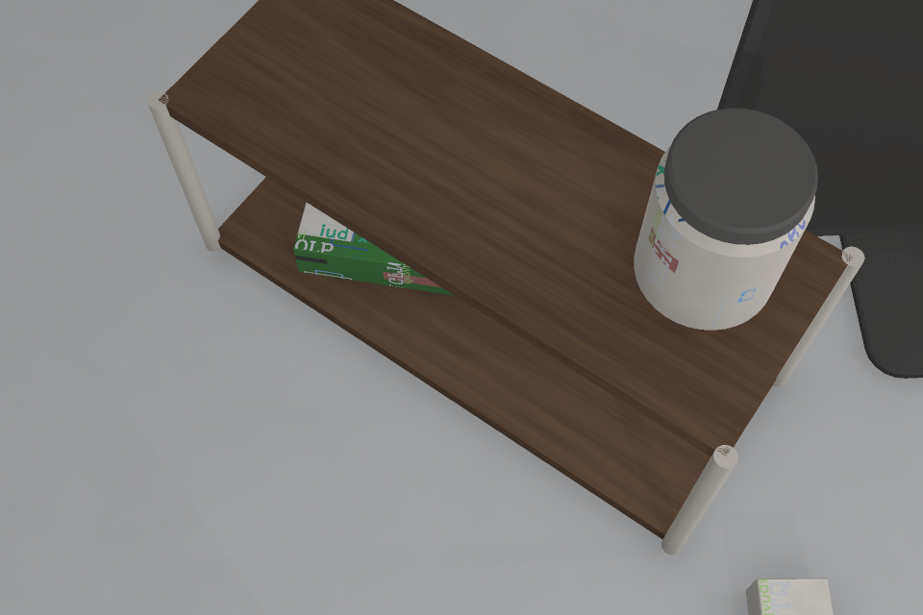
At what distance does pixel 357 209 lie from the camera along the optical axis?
2.352 feet

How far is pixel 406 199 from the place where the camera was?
28.35 inches

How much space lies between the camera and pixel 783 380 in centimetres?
85.7

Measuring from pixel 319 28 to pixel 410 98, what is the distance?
0.280 feet

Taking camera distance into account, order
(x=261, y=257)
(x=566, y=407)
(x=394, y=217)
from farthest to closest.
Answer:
1. (x=261, y=257)
2. (x=566, y=407)
3. (x=394, y=217)

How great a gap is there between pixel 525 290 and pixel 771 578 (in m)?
0.266

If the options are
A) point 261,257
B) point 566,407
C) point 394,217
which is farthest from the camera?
point 261,257

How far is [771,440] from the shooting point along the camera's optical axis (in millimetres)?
850

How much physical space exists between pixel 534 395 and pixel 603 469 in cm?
7.5

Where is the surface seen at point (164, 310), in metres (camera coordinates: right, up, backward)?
(-0.231, -0.003, -0.898)

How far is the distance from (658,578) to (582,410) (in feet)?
0.428

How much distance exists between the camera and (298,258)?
34.53 inches

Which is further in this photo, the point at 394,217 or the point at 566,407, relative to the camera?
the point at 566,407

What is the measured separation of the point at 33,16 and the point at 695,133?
0.680m

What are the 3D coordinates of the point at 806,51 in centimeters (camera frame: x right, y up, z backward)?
(19.1, 14.2, -64.1)

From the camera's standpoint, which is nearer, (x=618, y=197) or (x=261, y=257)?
(x=618, y=197)

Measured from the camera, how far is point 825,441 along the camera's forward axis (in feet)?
2.787

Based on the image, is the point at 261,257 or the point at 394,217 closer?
the point at 394,217

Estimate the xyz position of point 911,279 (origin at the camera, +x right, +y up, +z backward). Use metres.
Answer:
(0.350, 0.022, -0.898)

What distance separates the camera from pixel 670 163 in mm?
597

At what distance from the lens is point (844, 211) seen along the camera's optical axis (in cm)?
80.2

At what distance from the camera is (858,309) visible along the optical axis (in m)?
0.891

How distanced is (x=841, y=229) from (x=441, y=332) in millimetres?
301
